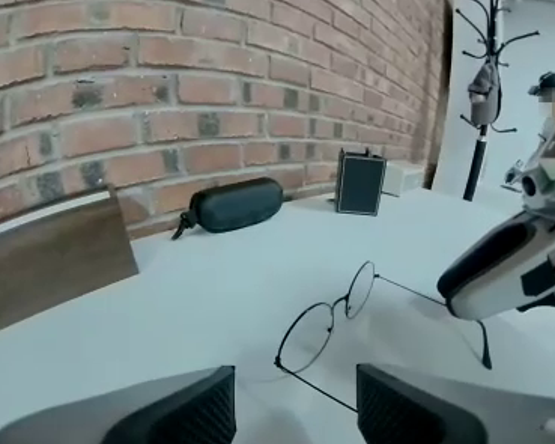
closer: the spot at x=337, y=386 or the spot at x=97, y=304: the spot at x=337, y=386
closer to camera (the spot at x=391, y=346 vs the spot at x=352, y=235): the spot at x=391, y=346
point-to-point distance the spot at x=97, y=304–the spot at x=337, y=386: 25 cm
